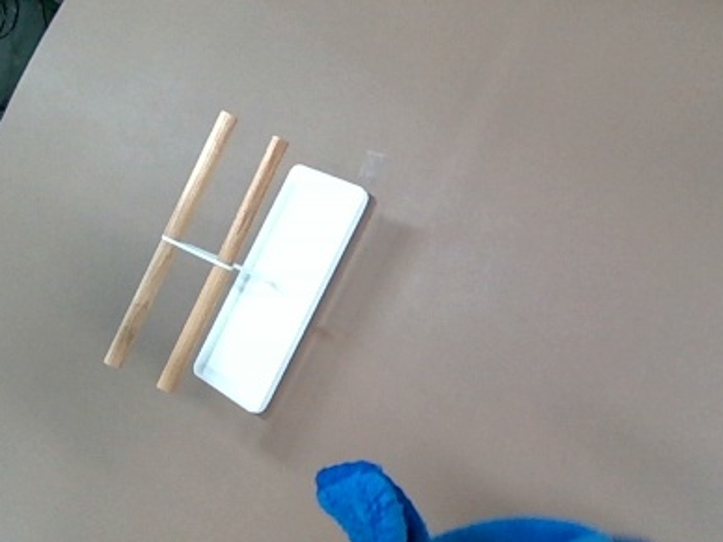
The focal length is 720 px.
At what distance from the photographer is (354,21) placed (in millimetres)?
809

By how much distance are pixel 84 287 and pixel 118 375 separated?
14.6 centimetres

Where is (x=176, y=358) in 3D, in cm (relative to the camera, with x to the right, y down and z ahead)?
(-18.4, 8.9, 74.2)

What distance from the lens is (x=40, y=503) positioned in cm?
84.7

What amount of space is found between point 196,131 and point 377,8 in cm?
26.5

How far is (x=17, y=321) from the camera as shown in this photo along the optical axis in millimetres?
984

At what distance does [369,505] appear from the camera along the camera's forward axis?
0.154 m

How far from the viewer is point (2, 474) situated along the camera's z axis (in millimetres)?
901

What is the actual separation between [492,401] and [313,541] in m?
0.206

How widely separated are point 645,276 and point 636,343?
0.176 feet

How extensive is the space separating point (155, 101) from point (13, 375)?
1.281 feet

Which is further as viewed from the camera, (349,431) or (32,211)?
(32,211)

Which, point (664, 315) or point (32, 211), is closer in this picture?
point (664, 315)

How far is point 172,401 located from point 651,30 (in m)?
0.590

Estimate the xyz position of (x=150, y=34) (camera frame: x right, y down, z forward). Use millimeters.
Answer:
(-279, -314, 1026)

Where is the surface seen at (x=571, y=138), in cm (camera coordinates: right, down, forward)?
(18.0, -11.3, 61.4)

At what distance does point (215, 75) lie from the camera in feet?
3.008

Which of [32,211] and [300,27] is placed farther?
[32,211]

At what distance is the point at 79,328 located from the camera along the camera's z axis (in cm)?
90.8

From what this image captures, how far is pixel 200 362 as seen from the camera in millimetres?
765

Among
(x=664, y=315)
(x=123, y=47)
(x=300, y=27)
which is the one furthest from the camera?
(x=123, y=47)

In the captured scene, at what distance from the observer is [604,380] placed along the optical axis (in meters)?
0.530

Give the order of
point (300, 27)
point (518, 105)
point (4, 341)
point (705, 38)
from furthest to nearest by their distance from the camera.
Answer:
point (4, 341) > point (300, 27) > point (518, 105) > point (705, 38)
